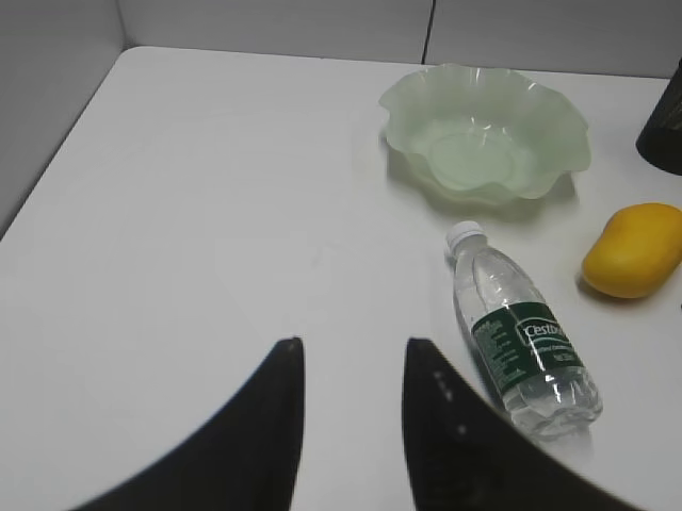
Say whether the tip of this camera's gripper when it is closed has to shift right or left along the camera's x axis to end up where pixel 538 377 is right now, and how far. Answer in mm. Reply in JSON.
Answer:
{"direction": "right", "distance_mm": 126}

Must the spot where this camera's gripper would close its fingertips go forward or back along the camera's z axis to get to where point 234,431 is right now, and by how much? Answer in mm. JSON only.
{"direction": "back", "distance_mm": 41}

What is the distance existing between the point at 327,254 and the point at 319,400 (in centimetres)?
13.6

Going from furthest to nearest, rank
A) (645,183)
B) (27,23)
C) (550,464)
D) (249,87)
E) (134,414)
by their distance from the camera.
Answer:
(249,87), (645,183), (27,23), (134,414), (550,464)

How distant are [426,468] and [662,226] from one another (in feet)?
1.389

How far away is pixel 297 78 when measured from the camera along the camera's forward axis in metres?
0.656

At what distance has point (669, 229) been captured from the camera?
0.431 m

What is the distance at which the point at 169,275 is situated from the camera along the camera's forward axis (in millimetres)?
438

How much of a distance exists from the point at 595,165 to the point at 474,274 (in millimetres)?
246

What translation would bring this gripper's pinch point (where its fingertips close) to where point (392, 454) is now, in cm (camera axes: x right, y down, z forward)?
(3.2, 11.3, 22.8)

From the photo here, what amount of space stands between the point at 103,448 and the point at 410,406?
0.307m

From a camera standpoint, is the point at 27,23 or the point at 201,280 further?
the point at 27,23

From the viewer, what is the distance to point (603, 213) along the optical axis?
0.517m

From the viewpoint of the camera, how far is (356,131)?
588 millimetres

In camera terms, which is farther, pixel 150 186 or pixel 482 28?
pixel 482 28

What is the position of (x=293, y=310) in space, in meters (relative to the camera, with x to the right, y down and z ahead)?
(-0.038, 0.060, 0.421)

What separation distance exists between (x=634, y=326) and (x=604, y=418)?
94 mm

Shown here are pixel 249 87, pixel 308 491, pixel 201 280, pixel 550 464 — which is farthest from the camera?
pixel 249 87

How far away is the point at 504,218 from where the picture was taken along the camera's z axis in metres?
0.505

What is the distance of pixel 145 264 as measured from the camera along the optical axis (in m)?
0.444

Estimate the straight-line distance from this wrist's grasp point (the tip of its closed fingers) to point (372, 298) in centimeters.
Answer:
31.4

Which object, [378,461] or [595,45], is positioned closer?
[378,461]

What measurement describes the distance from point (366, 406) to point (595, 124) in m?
0.452

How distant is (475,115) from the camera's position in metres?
0.600

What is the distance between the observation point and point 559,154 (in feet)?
1.709

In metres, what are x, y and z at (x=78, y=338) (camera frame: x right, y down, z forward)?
(-0.196, 0.076, 0.395)

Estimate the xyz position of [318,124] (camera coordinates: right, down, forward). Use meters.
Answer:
(-0.026, -0.127, 0.593)
